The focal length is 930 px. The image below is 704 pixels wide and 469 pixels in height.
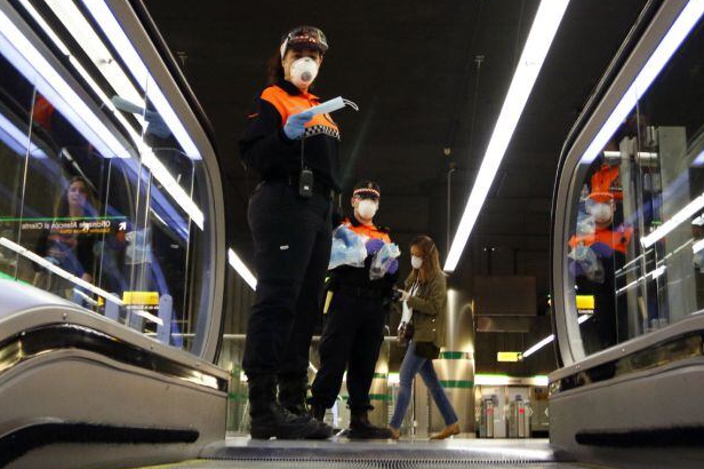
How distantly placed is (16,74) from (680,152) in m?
2.87

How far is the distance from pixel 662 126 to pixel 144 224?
241 centimetres

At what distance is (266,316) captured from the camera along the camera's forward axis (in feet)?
14.2

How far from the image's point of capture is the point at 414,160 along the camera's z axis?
17.6 metres

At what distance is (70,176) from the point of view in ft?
13.3

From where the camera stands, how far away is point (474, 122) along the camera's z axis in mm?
15120

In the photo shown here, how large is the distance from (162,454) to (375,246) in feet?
9.03

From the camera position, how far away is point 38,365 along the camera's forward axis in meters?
2.15

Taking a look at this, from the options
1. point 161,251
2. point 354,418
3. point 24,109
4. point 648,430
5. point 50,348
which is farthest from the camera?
point 354,418

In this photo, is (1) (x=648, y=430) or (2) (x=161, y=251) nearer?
(1) (x=648, y=430)

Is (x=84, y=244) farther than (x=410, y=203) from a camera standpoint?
No

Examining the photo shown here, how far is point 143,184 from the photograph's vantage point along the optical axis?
4363 millimetres

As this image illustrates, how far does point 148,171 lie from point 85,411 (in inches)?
80.9

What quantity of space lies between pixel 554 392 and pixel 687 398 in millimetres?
1959

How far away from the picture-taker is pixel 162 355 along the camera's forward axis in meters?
3.31

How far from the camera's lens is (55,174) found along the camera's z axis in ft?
12.8

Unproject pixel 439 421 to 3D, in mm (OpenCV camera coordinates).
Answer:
(1705, 3605, 18156)

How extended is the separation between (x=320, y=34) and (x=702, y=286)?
7.31 ft

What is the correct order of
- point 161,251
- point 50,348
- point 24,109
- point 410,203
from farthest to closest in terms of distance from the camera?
1. point 410,203
2. point 161,251
3. point 24,109
4. point 50,348

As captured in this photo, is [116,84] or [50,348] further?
[116,84]

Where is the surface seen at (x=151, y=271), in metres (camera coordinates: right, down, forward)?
(-0.95, 0.17, 4.51)

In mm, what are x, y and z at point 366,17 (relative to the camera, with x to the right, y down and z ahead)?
(179, -2712, 11491)

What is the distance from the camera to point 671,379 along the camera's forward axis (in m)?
2.52
